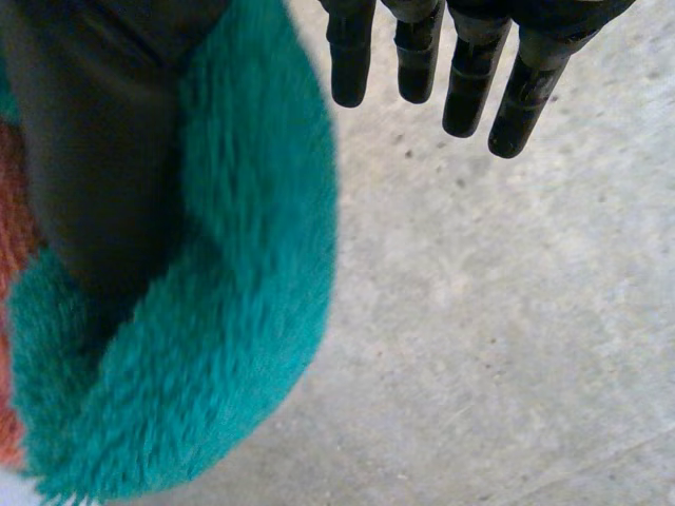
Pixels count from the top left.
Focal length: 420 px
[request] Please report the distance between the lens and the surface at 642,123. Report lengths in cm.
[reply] Close to 48.8 cm.
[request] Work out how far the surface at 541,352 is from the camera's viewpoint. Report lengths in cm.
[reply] I'd say 57.9 cm.
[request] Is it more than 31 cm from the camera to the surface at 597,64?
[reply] yes
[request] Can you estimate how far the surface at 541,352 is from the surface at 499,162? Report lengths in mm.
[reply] Estimated: 275 mm.
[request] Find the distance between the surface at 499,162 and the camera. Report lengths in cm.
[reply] About 51.2 cm from the camera.
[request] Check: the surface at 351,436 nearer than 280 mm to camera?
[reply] no
